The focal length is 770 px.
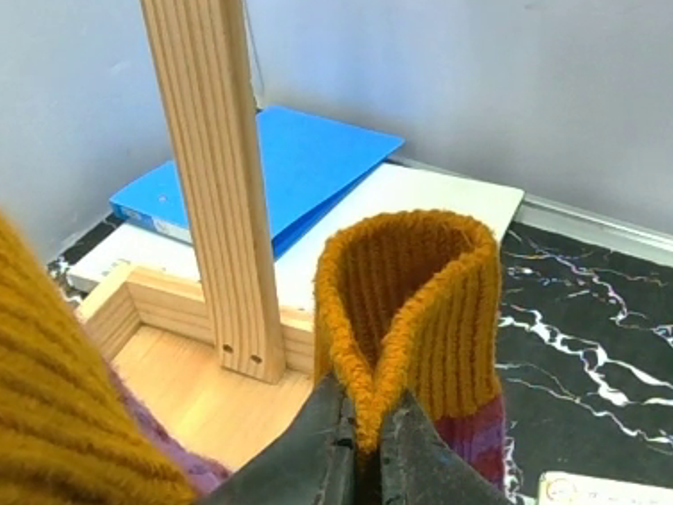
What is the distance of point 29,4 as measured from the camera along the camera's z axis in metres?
0.60

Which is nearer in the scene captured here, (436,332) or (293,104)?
(436,332)

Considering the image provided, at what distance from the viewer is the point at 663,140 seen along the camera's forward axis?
0.60 metres

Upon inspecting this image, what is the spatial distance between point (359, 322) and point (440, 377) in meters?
0.02

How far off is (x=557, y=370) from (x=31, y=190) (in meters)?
0.44

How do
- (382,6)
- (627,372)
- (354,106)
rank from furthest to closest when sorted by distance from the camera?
(354,106) > (382,6) > (627,372)

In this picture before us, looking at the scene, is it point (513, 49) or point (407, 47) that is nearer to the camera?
point (513, 49)

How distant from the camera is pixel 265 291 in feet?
1.56

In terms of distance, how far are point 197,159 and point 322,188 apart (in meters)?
0.27

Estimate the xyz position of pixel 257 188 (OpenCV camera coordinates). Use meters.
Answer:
(-0.041, -0.034, 0.422)

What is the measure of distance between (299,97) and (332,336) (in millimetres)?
707

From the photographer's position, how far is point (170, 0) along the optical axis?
0.35 meters

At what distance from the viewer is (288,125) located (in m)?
0.78

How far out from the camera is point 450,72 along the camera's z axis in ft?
2.23

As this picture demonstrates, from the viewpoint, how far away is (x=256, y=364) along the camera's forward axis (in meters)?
0.52

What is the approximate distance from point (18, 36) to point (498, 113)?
1.279ft

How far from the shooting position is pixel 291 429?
11.0 cm

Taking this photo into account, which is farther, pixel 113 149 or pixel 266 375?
pixel 113 149

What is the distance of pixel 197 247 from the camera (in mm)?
466

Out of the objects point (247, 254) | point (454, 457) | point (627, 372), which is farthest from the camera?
point (627, 372)

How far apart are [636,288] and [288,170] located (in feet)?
1.05

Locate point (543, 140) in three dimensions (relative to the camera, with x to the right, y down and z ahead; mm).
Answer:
(181, -97, 667)

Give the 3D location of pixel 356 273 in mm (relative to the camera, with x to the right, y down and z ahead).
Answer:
(4, 4, 151)
